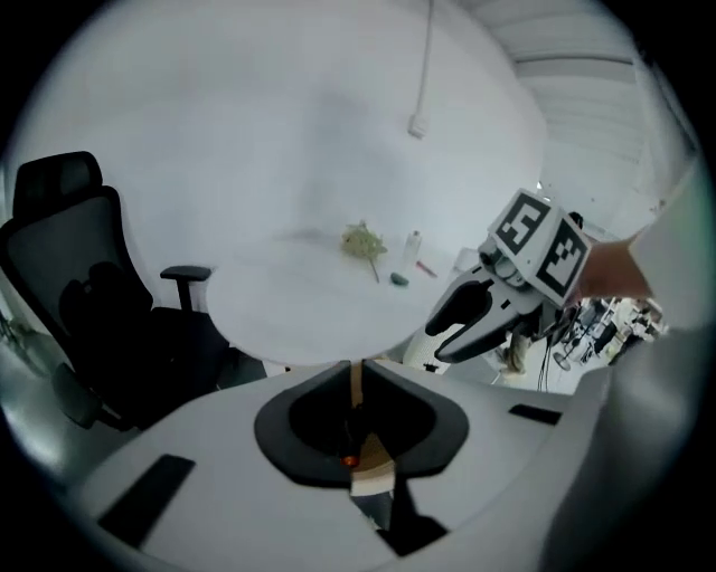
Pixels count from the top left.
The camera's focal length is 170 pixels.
depth of the surface at (251, 316) = 10.0 inches
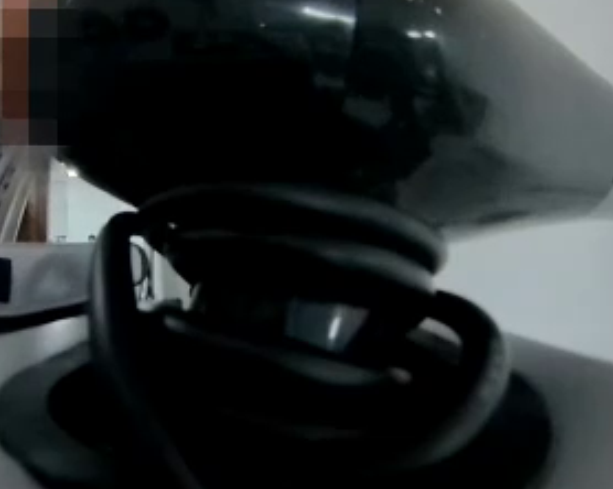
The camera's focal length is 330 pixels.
depth of the surface at (42, 234) = 84.4 inches
